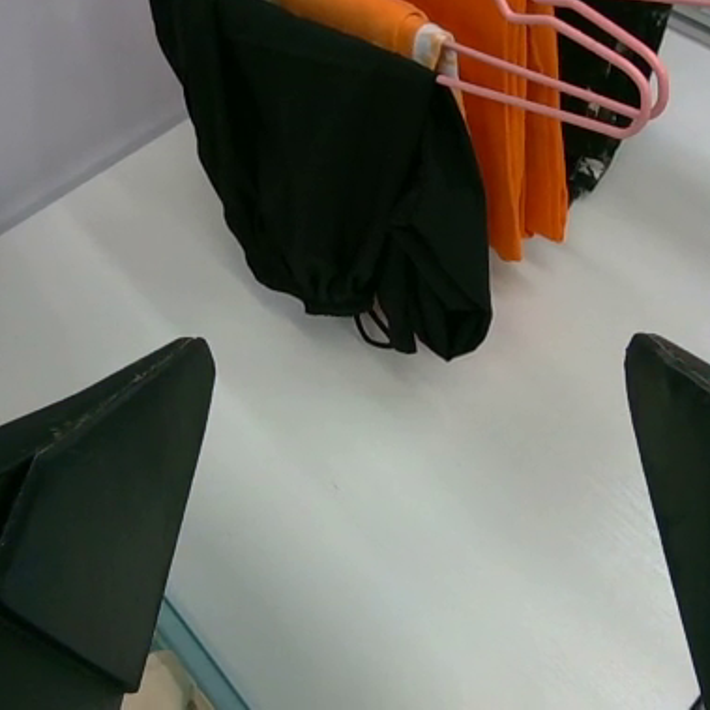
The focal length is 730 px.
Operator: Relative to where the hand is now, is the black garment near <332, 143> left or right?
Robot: Left.
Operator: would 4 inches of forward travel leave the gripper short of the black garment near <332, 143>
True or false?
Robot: True.
